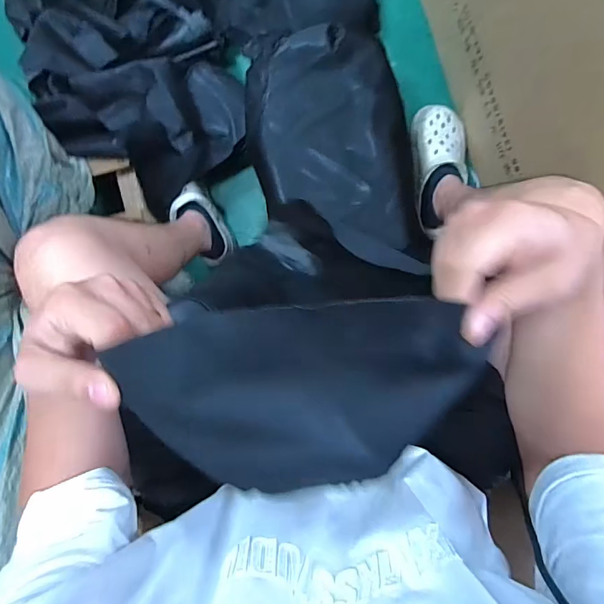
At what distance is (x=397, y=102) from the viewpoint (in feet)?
2.32

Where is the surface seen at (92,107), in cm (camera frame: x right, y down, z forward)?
(-40.8, -37.9, 82.1)

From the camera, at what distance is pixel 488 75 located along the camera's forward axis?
682 millimetres

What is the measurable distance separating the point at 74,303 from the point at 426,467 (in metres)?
0.34

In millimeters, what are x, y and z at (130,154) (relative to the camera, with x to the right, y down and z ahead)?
(-348, -300, 856)

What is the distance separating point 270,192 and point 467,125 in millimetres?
437

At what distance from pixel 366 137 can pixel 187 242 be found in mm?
353

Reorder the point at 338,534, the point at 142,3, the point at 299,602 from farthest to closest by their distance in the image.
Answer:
1. the point at 142,3
2. the point at 338,534
3. the point at 299,602

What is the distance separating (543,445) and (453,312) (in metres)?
0.26

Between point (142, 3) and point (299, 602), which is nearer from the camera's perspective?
point (299, 602)

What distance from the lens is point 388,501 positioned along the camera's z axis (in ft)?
1.21

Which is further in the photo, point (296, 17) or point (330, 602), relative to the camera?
point (296, 17)

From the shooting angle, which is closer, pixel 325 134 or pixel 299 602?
pixel 299 602

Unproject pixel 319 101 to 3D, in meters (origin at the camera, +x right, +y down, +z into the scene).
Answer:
(0.029, -0.329, 0.692)

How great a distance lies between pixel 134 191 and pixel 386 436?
0.81m

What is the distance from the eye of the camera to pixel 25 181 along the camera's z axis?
544mm

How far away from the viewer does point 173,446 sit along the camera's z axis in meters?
0.26

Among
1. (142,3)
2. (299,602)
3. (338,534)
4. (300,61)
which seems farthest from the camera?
(142,3)

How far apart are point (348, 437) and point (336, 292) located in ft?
1.24

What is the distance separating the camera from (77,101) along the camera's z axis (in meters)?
0.83

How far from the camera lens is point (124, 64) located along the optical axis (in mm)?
797

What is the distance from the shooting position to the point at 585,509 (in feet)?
1.02

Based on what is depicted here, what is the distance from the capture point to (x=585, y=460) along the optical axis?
1.168 ft
